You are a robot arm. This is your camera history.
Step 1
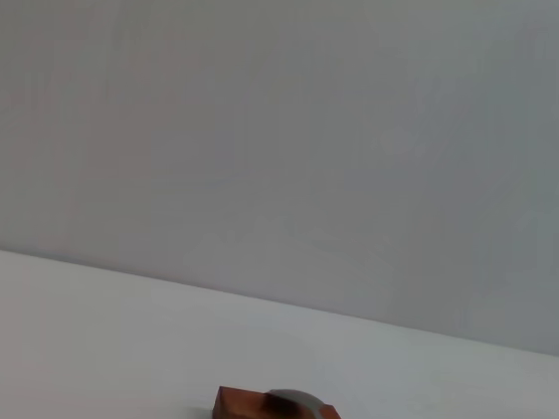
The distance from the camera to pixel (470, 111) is fifty-four centimetres.
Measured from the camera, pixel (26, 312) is thirty-seven centimetres away.
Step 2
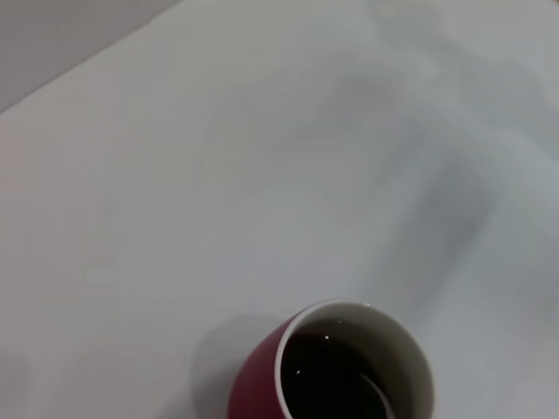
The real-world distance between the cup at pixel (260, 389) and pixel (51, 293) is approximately fourteen centimetres.
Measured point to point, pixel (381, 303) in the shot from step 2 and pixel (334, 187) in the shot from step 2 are nine centimetres apart.
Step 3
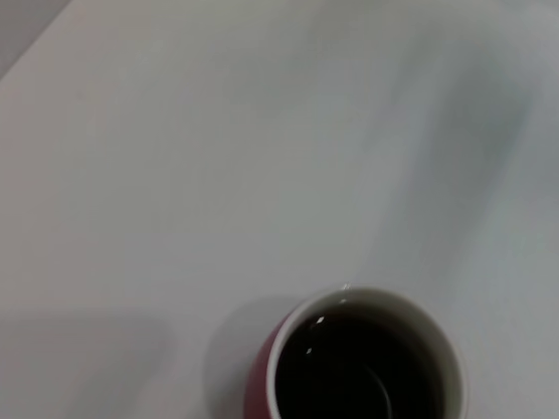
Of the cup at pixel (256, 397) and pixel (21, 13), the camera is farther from pixel (21, 13).
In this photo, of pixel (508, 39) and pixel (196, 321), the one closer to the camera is pixel (196, 321).
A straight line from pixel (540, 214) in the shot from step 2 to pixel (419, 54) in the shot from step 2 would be eighteen centimetres long.
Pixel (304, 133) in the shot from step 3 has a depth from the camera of thirty-nine centimetres.
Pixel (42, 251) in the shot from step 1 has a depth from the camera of forty-eight centimetres.
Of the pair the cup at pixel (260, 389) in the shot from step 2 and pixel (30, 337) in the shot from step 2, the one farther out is pixel (30, 337) in the shot from step 2.
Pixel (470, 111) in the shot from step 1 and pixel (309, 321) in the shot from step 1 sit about twenty-three centimetres from each other.
